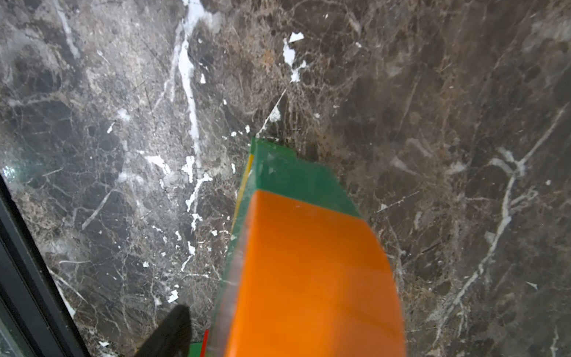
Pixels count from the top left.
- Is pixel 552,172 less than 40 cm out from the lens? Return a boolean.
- True
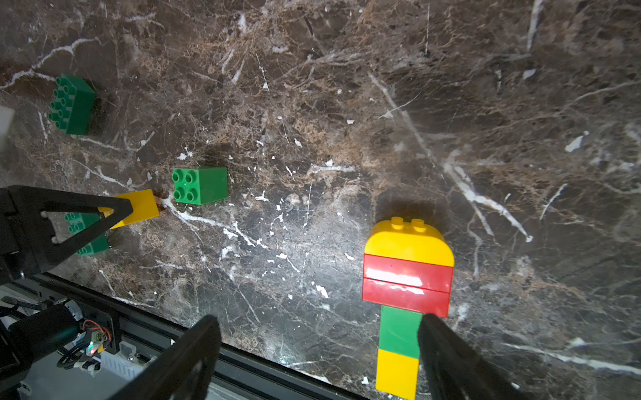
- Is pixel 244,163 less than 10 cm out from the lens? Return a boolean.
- False
